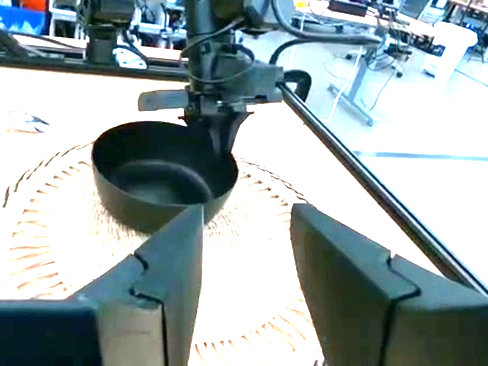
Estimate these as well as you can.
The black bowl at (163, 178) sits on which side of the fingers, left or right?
Left.
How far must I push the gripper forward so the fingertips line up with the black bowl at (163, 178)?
34.6 centimeters.
